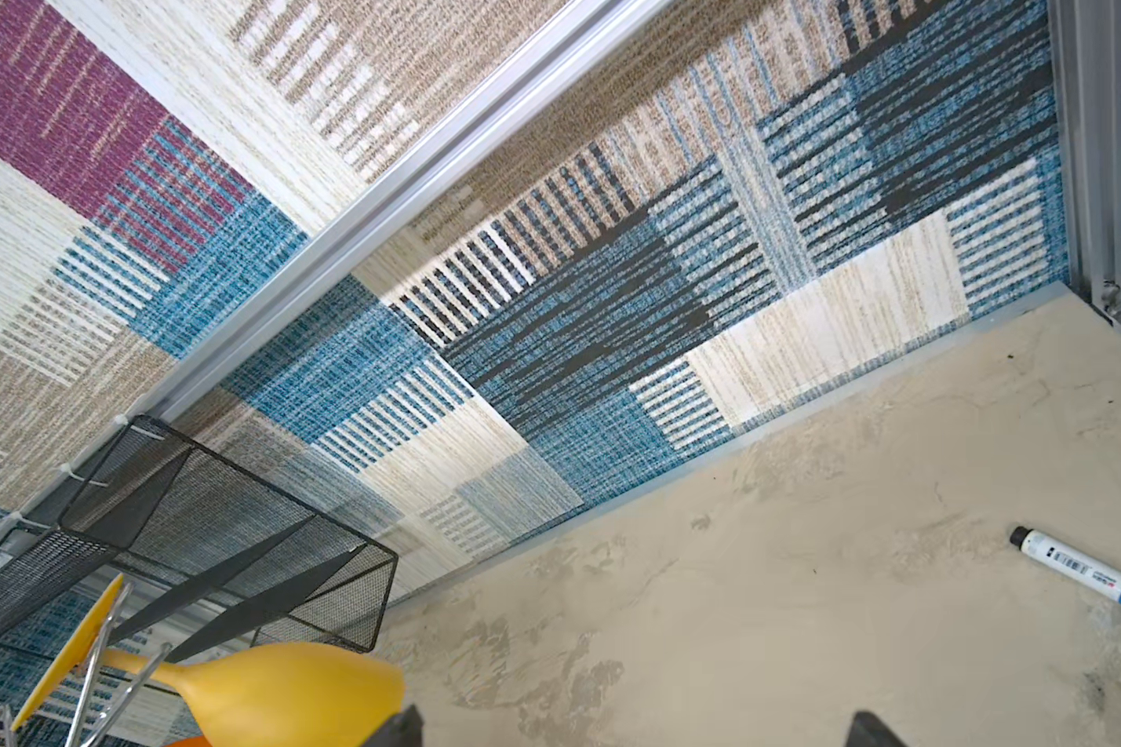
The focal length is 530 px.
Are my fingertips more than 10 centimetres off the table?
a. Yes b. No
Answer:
a
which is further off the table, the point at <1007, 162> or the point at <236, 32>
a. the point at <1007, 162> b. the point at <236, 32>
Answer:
b
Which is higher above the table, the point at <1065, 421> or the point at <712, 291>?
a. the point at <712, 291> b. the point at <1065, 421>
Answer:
a
